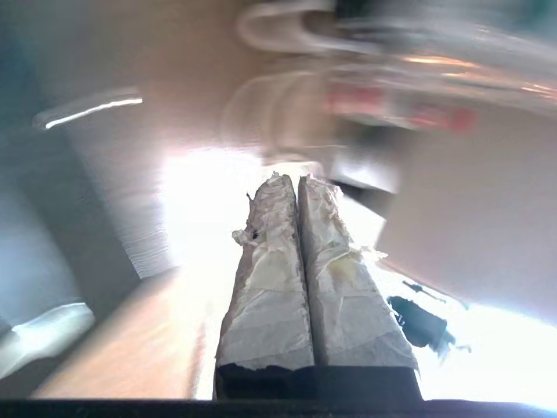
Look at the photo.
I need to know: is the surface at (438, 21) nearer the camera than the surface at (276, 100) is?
Yes.
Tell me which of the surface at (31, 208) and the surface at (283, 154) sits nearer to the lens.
The surface at (31, 208).
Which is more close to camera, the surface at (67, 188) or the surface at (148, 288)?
The surface at (67, 188).
